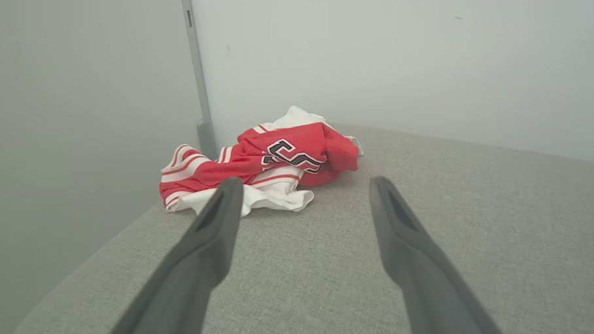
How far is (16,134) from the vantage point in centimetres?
52.1

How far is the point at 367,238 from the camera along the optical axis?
0.29 metres

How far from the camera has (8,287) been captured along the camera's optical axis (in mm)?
553

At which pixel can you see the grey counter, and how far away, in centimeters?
(521, 253), 25.7 centimeters

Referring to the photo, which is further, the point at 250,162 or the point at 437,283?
the point at 250,162

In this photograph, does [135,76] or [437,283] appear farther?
[135,76]

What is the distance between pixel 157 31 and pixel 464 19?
0.63 meters

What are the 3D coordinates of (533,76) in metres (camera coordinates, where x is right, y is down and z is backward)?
(0.415, -0.159, -0.526)

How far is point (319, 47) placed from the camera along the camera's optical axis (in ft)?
2.25

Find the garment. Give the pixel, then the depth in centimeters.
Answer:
[267,157], 33.6 centimeters

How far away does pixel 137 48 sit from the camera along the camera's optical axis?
68.0cm

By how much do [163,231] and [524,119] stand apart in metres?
0.62

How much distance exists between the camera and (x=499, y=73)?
1.802 ft

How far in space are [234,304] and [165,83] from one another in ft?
2.14

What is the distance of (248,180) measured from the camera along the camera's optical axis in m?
0.35

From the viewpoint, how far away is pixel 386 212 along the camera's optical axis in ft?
0.28

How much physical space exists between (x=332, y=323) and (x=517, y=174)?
0.974 feet

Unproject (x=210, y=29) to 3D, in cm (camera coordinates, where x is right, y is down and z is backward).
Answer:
(-21.4, -33.9, -79.4)

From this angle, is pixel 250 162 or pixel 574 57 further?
pixel 574 57
